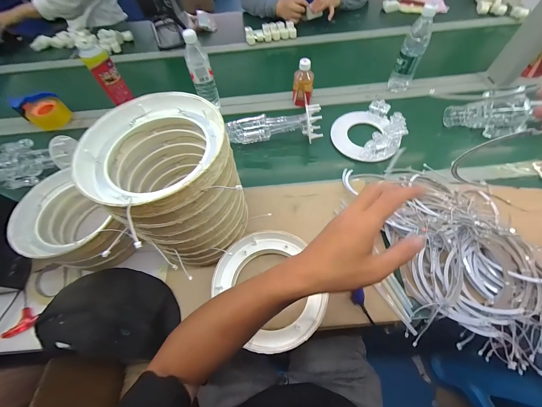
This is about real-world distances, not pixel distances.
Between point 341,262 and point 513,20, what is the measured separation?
1.439m

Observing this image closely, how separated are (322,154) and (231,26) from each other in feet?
2.984

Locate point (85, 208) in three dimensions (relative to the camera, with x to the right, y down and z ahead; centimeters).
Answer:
(-49.9, 1.4, 63.7)

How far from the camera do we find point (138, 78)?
1.326m

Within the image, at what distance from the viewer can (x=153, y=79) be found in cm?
143.8

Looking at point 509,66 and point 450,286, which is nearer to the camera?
point 450,286

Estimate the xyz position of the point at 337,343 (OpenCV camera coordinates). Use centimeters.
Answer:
(17.1, 36.1, 61.1)

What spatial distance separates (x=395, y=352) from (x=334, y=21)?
1.534 m

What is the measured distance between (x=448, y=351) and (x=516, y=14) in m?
1.431

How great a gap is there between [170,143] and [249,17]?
41.68 inches

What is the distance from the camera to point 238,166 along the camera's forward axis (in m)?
0.753

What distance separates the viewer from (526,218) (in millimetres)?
552

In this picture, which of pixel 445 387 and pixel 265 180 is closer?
pixel 265 180

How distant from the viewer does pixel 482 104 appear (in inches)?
25.31

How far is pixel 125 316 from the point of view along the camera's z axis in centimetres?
44.7

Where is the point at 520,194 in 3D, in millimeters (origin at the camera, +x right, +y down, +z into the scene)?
(608, -23, 577)

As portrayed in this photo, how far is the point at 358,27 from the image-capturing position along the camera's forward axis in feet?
3.696

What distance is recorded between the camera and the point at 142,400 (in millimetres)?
256

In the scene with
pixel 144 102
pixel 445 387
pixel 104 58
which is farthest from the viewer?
pixel 445 387

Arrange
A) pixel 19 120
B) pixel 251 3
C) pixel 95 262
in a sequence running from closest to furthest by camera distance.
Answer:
pixel 95 262 < pixel 19 120 < pixel 251 3

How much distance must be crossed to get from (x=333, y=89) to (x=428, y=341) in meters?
1.133

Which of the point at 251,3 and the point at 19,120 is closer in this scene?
the point at 19,120

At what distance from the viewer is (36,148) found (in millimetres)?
700
